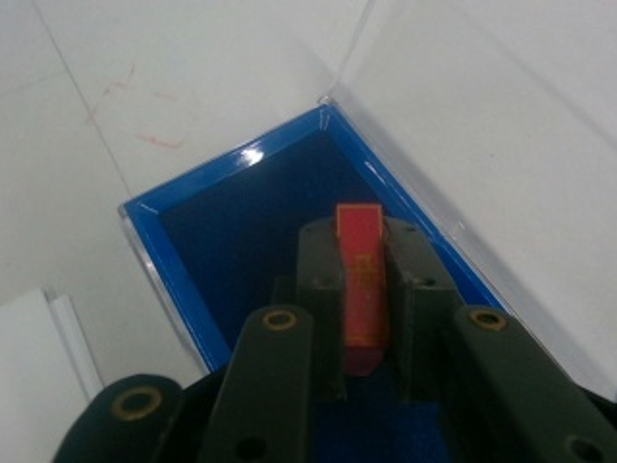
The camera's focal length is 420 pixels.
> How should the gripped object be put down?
Lower it gently until it rests on a flat surface, then open the jaws slowly.
> Distance of the blue box at pixel [230, 222] from the lens?
137 millimetres
> Depth check: which is nearer the camera, point [253, 355] or point [255, 213]?
point [253, 355]
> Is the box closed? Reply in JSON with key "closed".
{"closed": false}
> As seen in the photo, which lies farther from the camera: point [529, 315] or point [508, 350]?
point [529, 315]
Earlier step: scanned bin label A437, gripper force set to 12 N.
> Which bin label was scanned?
Bin label A437
> Could you work out the distance between point [253, 355] and the blue box at pixel [230, 222]?
79 millimetres
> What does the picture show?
A dark gripper holds a small red block over an open blue box with a clear lid on a white surface.
